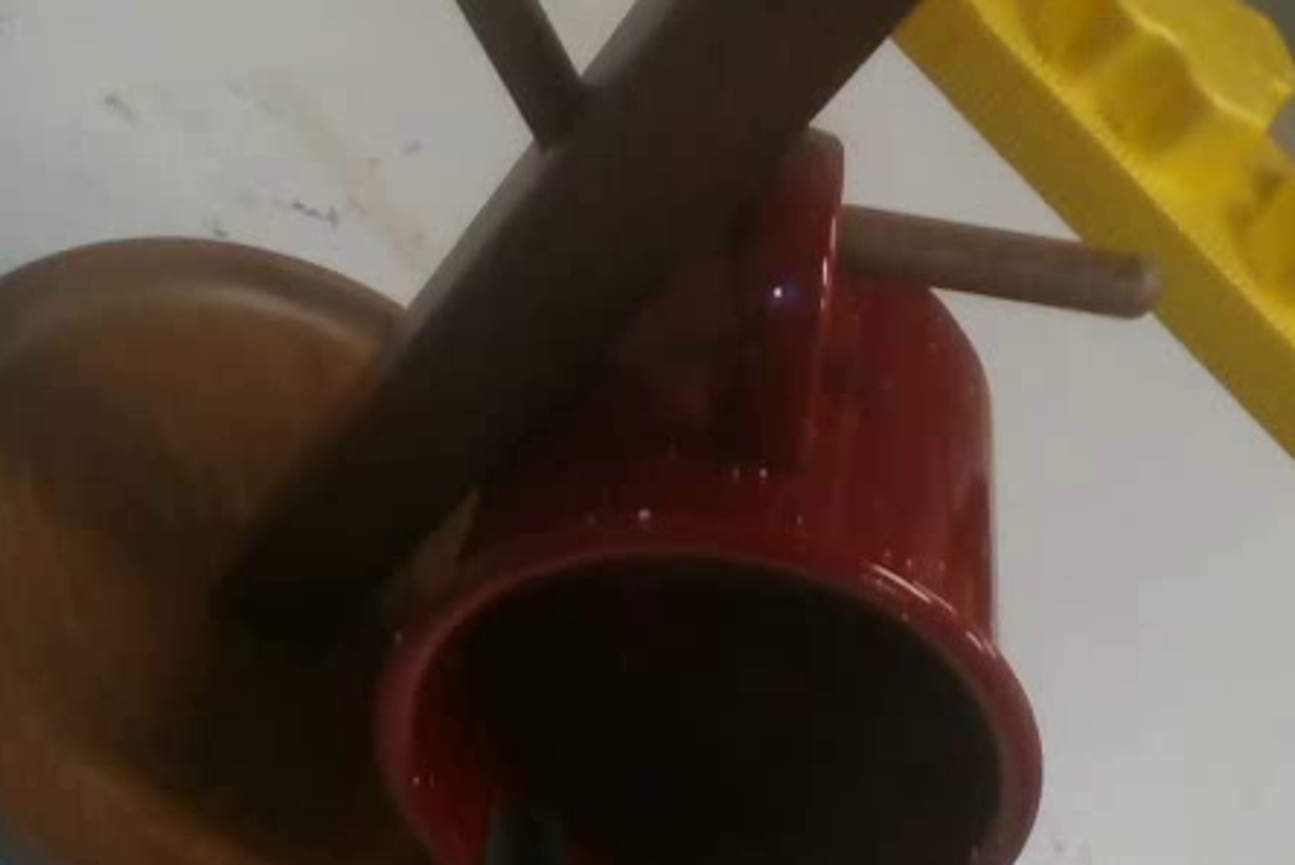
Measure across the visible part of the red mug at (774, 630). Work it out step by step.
True size ≈ 9.1 cm
Edge pixels: (564, 438), (1020, 854)
Size in pixels = √((1020 − 564)² + (854 − 438)²) = 617 px
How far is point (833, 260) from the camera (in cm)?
23.1
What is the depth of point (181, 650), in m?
0.301
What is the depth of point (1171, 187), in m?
0.836
